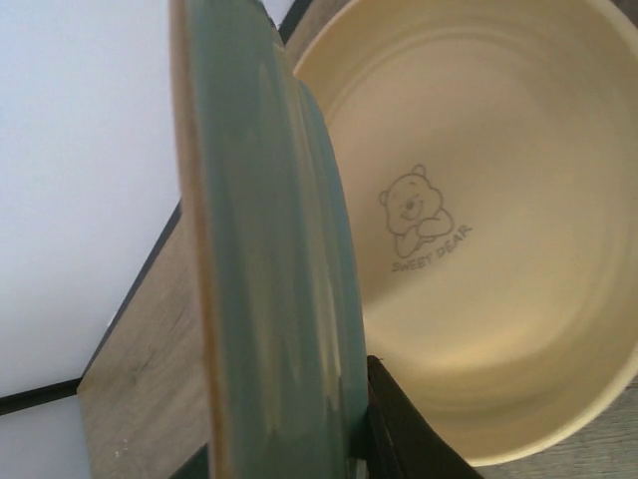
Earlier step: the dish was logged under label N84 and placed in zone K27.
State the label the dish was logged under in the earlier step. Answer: Label N84
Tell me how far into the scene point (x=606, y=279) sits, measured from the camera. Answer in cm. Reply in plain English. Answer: It's roughly 12.1 cm from the lens.
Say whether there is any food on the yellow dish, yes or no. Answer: No, it's empty.
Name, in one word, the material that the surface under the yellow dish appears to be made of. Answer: Wood
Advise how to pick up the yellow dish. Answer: Grip it gently by the rim and keep it level as you lift.
